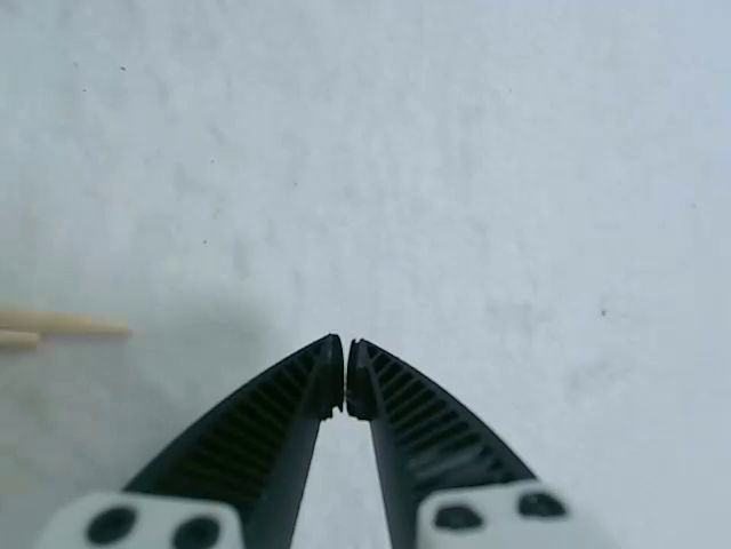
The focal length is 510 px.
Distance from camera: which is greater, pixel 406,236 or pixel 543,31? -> pixel 543,31
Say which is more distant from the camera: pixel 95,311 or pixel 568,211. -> pixel 568,211
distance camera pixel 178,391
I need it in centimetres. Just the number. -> 15.4
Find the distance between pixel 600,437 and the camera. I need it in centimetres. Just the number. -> 22.2
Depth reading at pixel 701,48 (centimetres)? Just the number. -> 27.8
